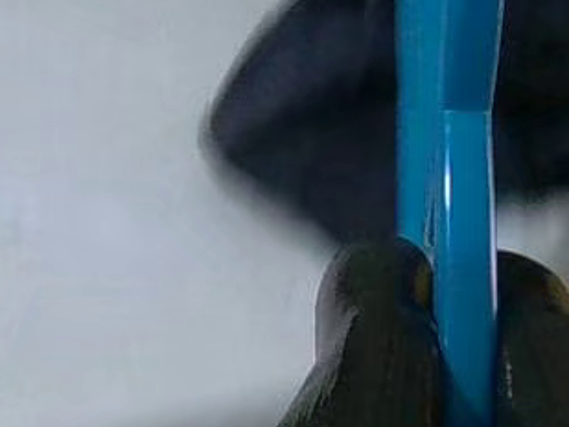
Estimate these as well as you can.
Quick one: the point at column 78, row 242 or the blue bar @ column 452, row 26, which is farther out from the camera?
Answer: the point at column 78, row 242
Could you estimate how far the point at column 476, row 54 is from the camera in cm?
Answer: 8 cm
Check whether the point at column 310, row 74 lies at a greater depth than the point at column 468, row 138. (Y/N)
Answer: Y
Could you tell me how far apart the point at column 273, row 286 and the point at column 468, row 138 really are in cm?
Answer: 14 cm
how far the point at column 310, row 74 from the blue bar @ column 452, row 26
Report lengths in cm.
Answer: 16 cm
Camera-wise, the point at column 221, row 151 or the point at column 448, row 308, which is closer?
Answer: the point at column 448, row 308
What distance separates the point at column 476, row 54 from the point at column 448, row 308 in cm?
Answer: 3 cm
